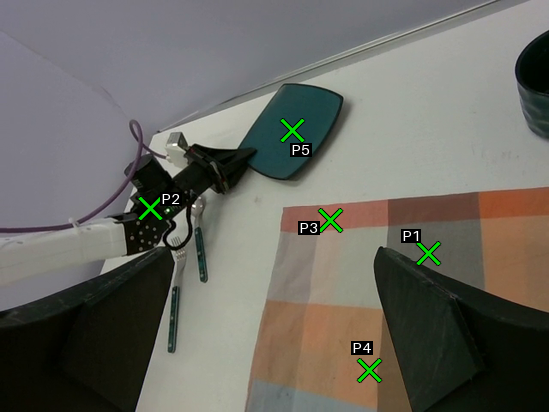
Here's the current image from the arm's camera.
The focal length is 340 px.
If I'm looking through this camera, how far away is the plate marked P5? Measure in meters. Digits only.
0.597
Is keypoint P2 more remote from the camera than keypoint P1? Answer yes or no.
Yes.
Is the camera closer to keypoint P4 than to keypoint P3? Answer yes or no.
Yes.
